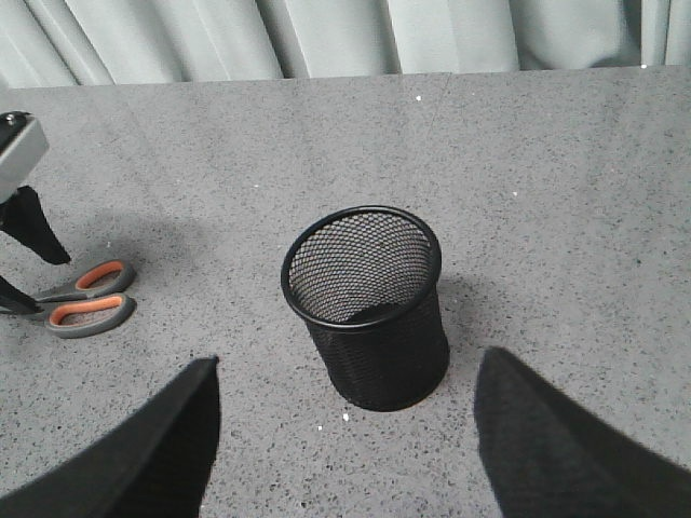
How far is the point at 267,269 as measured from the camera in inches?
17.24

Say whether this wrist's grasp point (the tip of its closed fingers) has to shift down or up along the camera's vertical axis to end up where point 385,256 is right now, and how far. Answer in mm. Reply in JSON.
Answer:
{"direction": "up", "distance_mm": 26}

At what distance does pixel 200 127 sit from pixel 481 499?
0.50 m

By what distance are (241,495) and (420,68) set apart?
0.48 metres

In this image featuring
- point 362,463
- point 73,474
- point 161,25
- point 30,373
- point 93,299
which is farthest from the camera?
point 161,25

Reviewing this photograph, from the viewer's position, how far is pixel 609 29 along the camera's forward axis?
0.55 metres

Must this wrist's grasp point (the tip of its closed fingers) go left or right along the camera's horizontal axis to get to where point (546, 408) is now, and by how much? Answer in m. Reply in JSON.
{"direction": "right", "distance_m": 0.031}

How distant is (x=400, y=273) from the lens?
0.35 meters

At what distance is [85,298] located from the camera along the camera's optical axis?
1.486 ft

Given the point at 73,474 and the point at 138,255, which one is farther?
the point at 138,255

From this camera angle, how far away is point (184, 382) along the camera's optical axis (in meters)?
0.10

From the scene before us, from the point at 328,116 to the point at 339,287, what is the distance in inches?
11.26

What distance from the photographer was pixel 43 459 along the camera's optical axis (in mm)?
357

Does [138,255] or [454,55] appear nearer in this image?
[138,255]

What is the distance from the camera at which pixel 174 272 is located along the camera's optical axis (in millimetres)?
460

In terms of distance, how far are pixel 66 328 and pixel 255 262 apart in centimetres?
15.8

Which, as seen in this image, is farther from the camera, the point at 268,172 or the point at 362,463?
the point at 268,172

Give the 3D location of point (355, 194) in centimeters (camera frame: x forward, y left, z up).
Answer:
(48.0, -0.5, 4.8)

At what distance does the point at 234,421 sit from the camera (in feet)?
1.13

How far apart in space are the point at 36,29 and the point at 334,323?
71.6 centimetres

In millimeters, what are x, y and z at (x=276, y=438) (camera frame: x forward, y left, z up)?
(331, 45, -119)

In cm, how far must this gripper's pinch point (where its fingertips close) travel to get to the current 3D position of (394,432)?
21.7

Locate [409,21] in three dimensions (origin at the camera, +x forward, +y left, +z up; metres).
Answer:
(0.569, -0.064, 0.242)

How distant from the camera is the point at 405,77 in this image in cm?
60.3

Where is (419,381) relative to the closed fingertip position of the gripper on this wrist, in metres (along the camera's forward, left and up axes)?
(0.199, -0.041, -0.048)

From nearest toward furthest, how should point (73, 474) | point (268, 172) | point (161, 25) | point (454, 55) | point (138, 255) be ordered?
point (73, 474), point (138, 255), point (268, 172), point (454, 55), point (161, 25)

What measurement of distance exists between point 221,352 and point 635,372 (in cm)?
27.1
